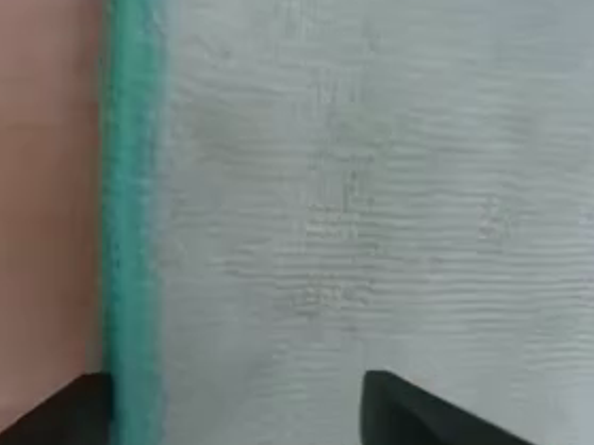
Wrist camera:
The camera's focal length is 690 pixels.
Depth-wise, point (435, 290) exceeds point (73, 314) by 3 centimetres.
Depth-wise, point (501, 273) exceeds point (369, 162) by 2 centimetres.
Seen from the camera, point (443, 377) lies at a depth of 15 centimetres.
The depth of point (273, 382) is 13 centimetres.
From the viewpoint of this photo, point (569, 20) is 13 centimetres away.
